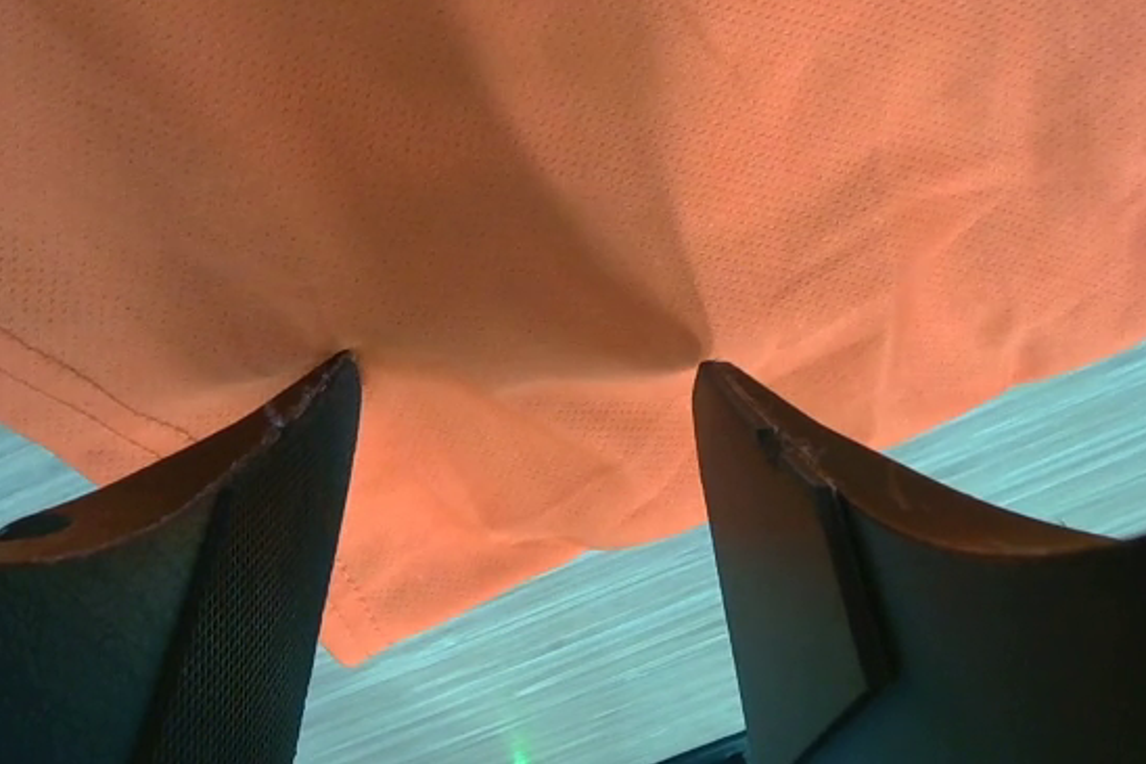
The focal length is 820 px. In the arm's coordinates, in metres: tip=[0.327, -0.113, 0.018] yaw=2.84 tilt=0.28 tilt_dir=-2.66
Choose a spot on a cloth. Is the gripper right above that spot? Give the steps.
Cloth: at (536, 86)
Spot straight below the gripper: (524, 346)
Offset right in the picture ≈ 0.002 m
Offset up in the picture ≈ 0.053 m
Picture right, in the arm's axes = (cos(yaw), sin(yaw)) = (cos(2.84), sin(2.84)) = (-0.955, 0.297)
Picture up, in the arm's axes = (-sin(yaw), cos(yaw)) = (-0.297, -0.955)
Move = offset right · picture right + offset up · picture up = 0.002 · (-0.955, 0.297) + 0.053 · (-0.297, -0.955) = (-0.018, -0.050) m
Target = tip + move = (0.327, -0.113) + (-0.018, -0.050) = (0.309, -0.163) m
Distance to move = √((-0.018)² + (-0.050)²) = 0.053 m
Lined up (within 0.02 m)? 0.053 ≥ 0.02, so no
